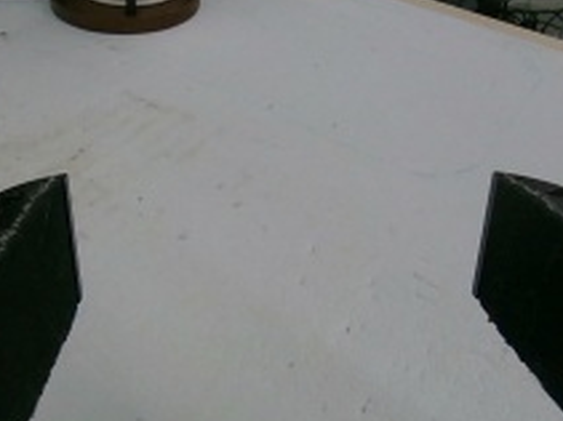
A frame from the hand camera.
From where this photo was taken, how far away is pixel (x=508, y=235)? In cm, please. Reply in plain English.
From the viewpoint of this photo, pixel (x=508, y=235) is 10.4 centimeters away.
Determine whether pixel (x=534, y=195) is positioned at a distance of less than 20 centimeters from the camera. Write 1 for yes and 0 for no.
1
Does the gap between the lens and pixel (x=433, y=270) exceed 11 centimeters? Write 1 for yes and 0 for no.
1
Quick sanity check: pixel (x=30, y=169) more than 40 centimeters out from the camera? Write 1 for yes and 0 for no.
0
